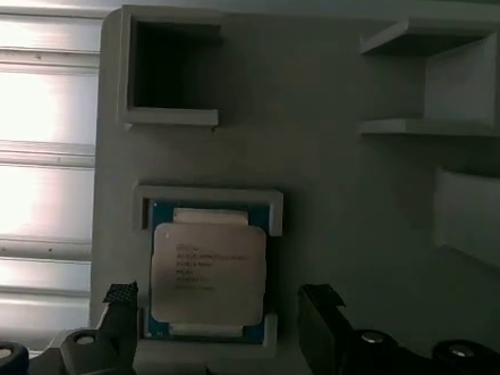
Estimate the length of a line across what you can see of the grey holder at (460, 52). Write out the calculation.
Physical size ≈ 3.8 cm
Edge pixels: (430, 135), (432, 22)
Apparent size = √((432 − 430)² + (135 − 22)²) = 113 px
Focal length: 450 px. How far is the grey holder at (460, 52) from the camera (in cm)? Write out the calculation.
Depth = focal length × physical size ÷ apparent size = 450 × 3.8 ÷ 113 = 15.1 cm
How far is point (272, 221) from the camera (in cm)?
17.2
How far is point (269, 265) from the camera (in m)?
0.18
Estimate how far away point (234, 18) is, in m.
0.18
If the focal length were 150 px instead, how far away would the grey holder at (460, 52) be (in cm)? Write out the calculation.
Depth = focal length × physical size ÷ apparent size = 150 × 3.8 ÷ 113 = 5.0 cm
